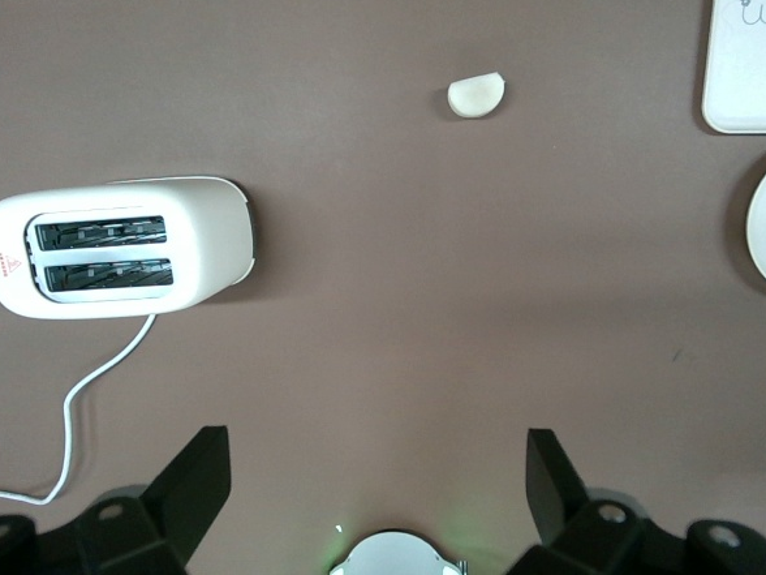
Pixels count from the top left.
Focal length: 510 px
**Question:** how far in front of the tool tip is the cream toaster, along the approach
A. 334 mm
B. 207 mm
**Answer:** A

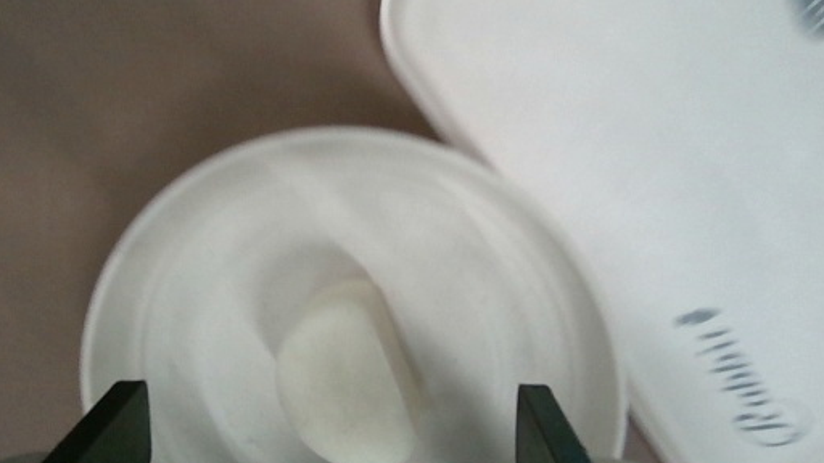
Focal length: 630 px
**Question:** how far in front of the tool tip is the bun, along the approach
A. 17 mm
B. 121 mm
C. 63 mm
D. 33 mm
**Answer:** C

